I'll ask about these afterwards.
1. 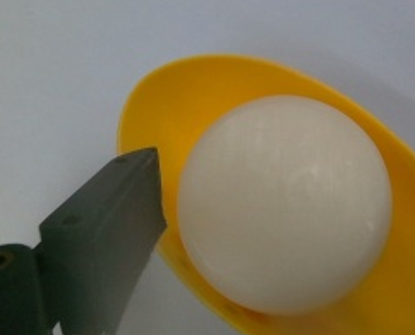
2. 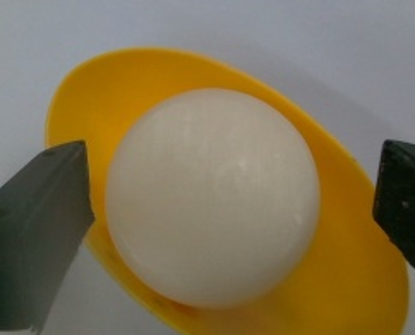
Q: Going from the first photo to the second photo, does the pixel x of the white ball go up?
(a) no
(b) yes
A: (a)
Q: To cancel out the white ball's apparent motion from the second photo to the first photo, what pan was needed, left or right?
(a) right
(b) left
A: (a)
